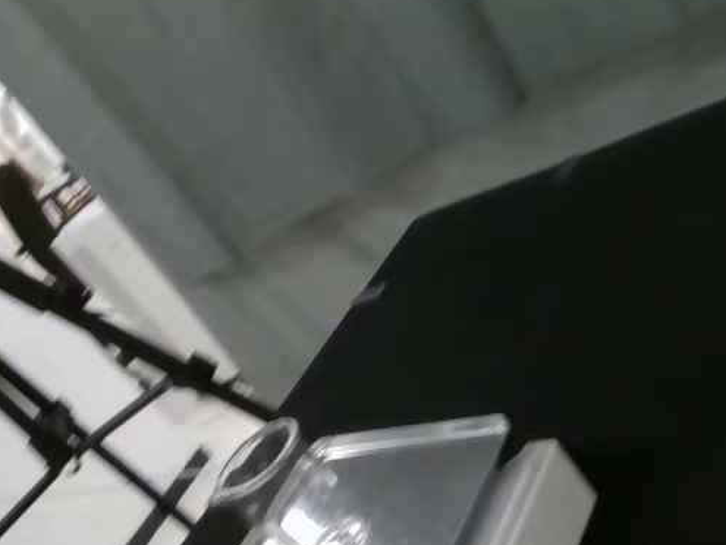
* **camera depth of the surface at (282,224):** 130 cm
* **camera-to-surface at (383,507) distance:** 53 cm
* **more distant of the surface at (706,468) / the surface at (241,170):** the surface at (241,170)
* **d(the surface at (445,491), the surface at (241,170)):** 83 cm
* **nearest pick (the surface at (59,72), the surface at (445,491)):** the surface at (445,491)
* **measured depth of the surface at (179,204):** 137 cm
